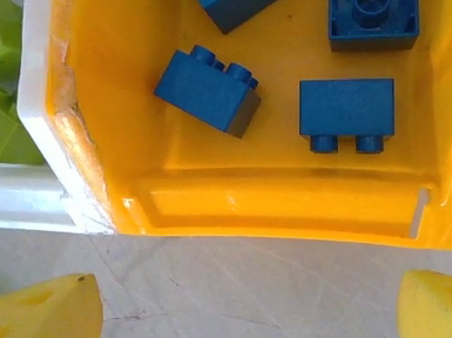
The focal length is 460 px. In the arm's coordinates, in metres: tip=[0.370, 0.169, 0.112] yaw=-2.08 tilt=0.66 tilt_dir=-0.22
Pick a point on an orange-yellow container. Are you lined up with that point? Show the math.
Orange-yellow container: pixel (281, 203)
Spot straight below the gripper: (299, 248)
Offset right in the picture ≈ -0.001 m
Offset up in the picture ≈ 0.019 m
Picture right, in the arm's axes = (cos(yaw), sin(yaw)) = (cos(-2.08), sin(-2.08)) = (-0.487, -0.873)
Picture up, in the arm's axes = (-sin(yaw), cos(yaw)) = (0.873, -0.487)
Move = offset right × picture right + offset up × picture up = -0.001 × (-0.487, -0.873) + 0.019 × (0.873, -0.487) = (0.017, -0.008) m
New position = tip + move = (0.370, 0.169) + (0.017, -0.008) = (0.387, 0.161) m
Distance to move = √(0.017² + (-0.008)²) = 0.019 m
Lined up (within 0.02 m)? 0.019 < 0.02, so yes
